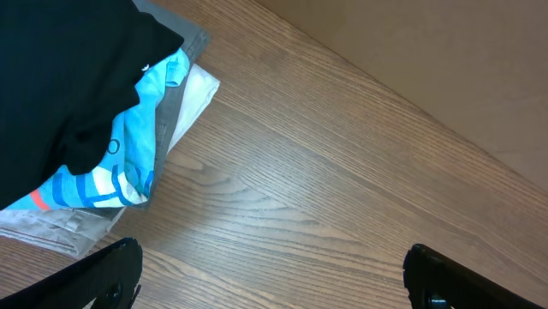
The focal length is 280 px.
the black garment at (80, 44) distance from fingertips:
23.5 cm
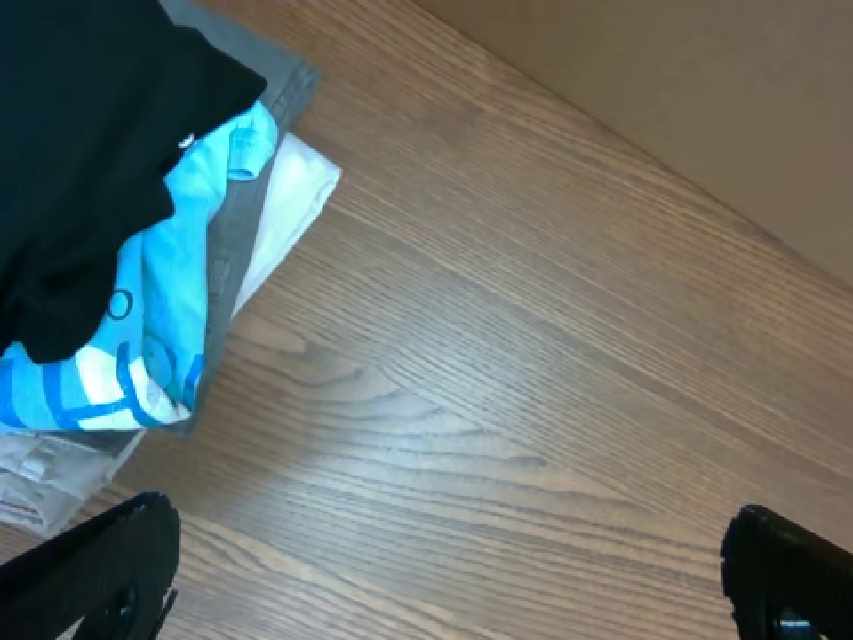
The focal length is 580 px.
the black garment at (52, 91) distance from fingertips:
23.5 cm
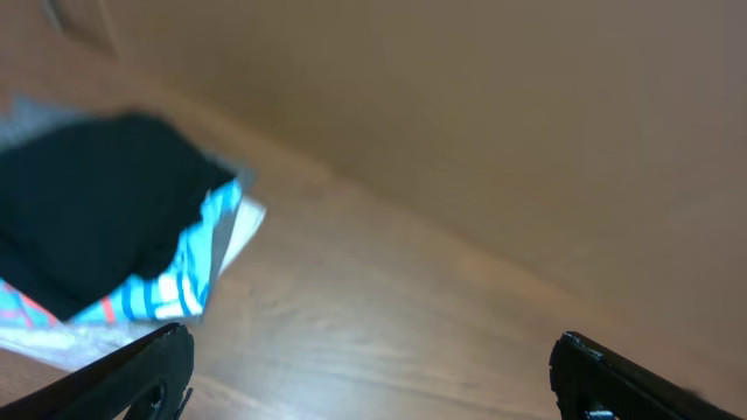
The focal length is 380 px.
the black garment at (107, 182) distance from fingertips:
41.2 cm
